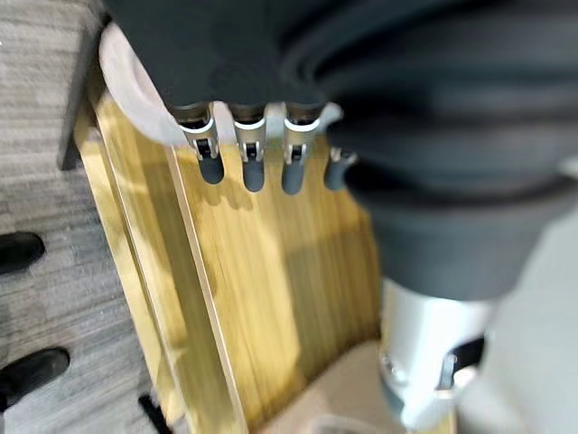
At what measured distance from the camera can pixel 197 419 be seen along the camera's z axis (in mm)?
388

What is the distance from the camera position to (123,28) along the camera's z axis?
0.058 meters

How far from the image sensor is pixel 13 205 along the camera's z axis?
1.541 feet

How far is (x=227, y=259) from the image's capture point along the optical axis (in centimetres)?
23.7

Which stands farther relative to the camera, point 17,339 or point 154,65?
point 17,339

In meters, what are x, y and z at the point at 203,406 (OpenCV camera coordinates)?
(-0.130, 0.239, 0.393)

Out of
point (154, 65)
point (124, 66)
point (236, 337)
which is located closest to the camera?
point (154, 65)

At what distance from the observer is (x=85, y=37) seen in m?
0.188

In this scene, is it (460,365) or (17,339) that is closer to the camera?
(460,365)

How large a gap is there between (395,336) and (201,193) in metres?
0.191

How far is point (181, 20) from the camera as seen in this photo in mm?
55

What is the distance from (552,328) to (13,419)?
2.597ft

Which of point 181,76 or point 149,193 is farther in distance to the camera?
point 149,193

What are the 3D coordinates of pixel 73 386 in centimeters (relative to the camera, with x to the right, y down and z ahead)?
(-42.1, 28.7, 52.8)

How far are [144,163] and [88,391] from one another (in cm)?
49.0

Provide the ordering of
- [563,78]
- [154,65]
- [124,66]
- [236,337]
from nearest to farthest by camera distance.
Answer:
[563,78] → [154,65] → [124,66] → [236,337]

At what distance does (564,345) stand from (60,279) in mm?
723

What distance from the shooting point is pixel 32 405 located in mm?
488

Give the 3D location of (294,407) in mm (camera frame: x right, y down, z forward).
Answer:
(-2, 163, 266)

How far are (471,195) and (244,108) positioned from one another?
0.296ft

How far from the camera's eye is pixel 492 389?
313 mm

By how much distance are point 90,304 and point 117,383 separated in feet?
0.575

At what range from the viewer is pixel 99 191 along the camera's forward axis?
0.473 meters
